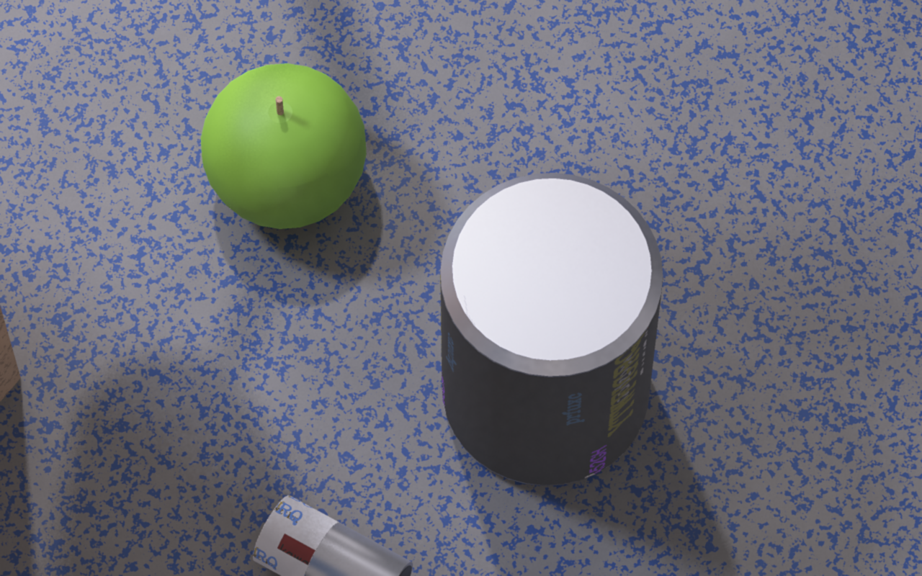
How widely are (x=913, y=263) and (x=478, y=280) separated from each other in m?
0.201

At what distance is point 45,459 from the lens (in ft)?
4.395

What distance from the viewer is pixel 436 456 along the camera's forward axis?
134.0cm

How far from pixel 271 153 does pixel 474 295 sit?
0.400ft

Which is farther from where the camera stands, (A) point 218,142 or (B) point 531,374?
(A) point 218,142

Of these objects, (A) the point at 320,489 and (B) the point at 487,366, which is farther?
(A) the point at 320,489

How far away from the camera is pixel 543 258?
1250mm

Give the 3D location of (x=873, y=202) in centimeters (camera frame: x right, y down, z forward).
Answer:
(15.1, -3.1, 138.0)

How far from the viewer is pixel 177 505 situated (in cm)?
133.3

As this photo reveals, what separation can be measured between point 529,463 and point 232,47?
0.683 ft

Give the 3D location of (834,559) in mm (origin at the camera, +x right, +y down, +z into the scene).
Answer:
(131, 95, 1324)

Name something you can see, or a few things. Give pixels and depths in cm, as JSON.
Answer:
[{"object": "can", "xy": [548, 327], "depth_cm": 124.0}]

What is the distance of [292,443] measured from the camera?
4.403 feet

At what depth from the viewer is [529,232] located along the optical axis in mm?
1254

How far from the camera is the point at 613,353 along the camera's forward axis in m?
1.240

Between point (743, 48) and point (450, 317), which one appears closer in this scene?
point (450, 317)

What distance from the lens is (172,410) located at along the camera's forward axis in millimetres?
1347

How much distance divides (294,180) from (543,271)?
0.410 ft
